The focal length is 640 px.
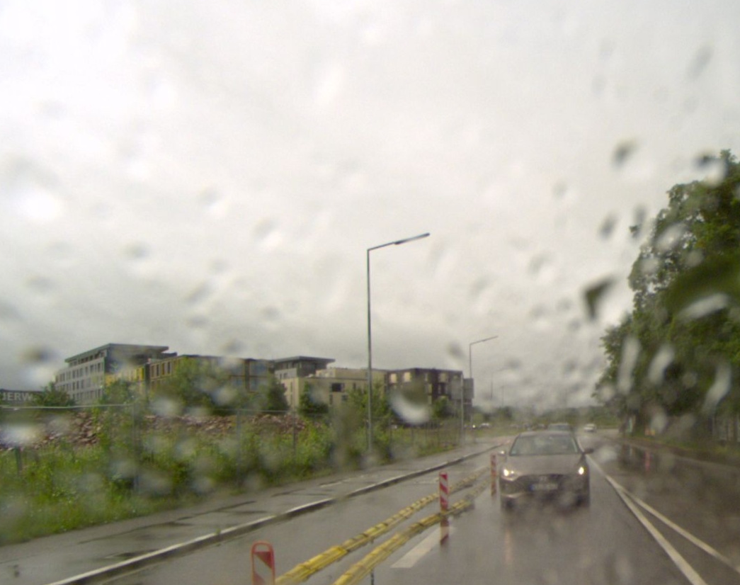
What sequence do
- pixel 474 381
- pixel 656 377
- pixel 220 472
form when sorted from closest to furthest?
pixel 220 472 < pixel 656 377 < pixel 474 381

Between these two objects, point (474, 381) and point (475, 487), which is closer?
point (475, 487)

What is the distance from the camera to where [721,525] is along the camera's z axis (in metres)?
9.01

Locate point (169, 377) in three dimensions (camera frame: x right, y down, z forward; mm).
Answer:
(-18635, 8931, 72057)

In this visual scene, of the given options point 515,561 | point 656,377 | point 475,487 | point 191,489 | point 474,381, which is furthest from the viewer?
point 474,381

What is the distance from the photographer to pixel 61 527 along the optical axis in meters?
11.0

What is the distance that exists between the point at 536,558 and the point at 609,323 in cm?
5849

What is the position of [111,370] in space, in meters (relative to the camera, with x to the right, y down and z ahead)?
(-4.66, 1.61, 14.22)

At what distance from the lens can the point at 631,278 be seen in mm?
35075

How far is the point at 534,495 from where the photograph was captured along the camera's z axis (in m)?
11.2

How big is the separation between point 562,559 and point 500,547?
1.16 meters

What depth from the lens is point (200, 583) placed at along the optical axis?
7.57 m

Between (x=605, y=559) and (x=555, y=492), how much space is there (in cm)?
423

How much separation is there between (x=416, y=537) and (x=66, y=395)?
7013 centimetres

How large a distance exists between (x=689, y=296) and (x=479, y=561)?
18907 mm

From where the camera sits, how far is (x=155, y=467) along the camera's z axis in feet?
45.6

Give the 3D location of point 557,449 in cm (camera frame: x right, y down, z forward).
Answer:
(409, 334, 1344)

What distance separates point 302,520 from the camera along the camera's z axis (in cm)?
1230

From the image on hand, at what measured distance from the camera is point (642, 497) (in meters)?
12.9

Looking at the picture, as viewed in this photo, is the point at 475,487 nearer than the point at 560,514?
No

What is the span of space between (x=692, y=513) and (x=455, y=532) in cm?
437

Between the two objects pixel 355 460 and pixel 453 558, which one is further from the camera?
pixel 355 460

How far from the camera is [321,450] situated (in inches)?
863
